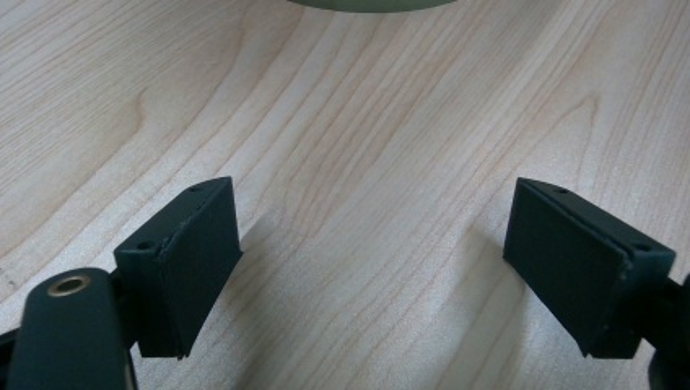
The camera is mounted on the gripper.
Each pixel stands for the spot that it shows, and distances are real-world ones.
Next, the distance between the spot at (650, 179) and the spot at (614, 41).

64 millimetres

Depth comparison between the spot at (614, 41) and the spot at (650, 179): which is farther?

the spot at (614, 41)

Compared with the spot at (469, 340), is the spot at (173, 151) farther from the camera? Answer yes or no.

yes

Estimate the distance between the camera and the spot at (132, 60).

135 millimetres

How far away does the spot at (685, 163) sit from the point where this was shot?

116 millimetres

